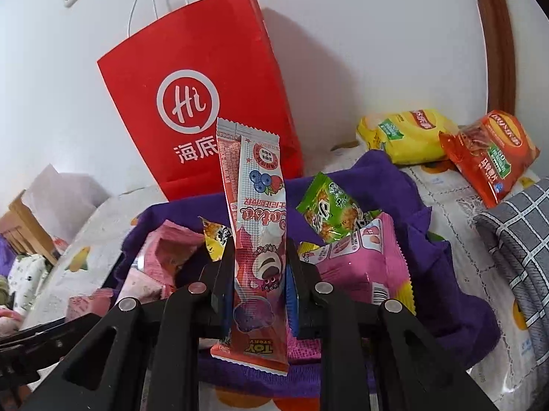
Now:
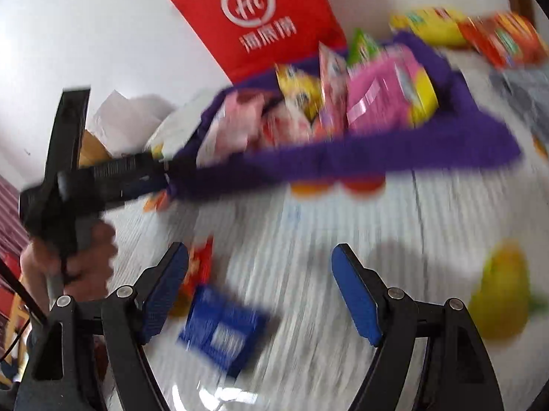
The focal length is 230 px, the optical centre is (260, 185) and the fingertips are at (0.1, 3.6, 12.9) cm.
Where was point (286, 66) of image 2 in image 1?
[218, 221]
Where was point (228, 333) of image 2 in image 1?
out of view
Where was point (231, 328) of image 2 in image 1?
out of view
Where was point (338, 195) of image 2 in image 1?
out of view
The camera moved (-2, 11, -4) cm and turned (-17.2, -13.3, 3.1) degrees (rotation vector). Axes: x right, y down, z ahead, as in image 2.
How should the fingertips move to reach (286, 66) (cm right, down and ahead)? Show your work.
Match in image 1: (218, 221)
Lens distortion: too large to triangulate
Depth ≈ 23.9 cm
Right of the camera ≈ 3.0 cm
Down from the camera ≈ -13.8 cm
From the fingertips = (right, down, depth) − fingertips = (3.0, -13.8, 23.9) − (0.1, 3.6, 12.9) = (2.9, -17.4, 11.0) cm
Between the fingers? no
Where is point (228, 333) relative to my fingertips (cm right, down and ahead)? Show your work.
Match in image 1: out of view, so can't triangulate
Depth ≈ 12.4 cm
Right of the camera ≈ -2.0 cm
Down from the camera ≈ 9.4 cm
From the fingertips = (right, down, depth) − fingertips = (-2.0, 9.4, 12.4) − (0.1, 3.6, 12.9) = (-2.1, 5.8, -0.5) cm
Between the fingers? no
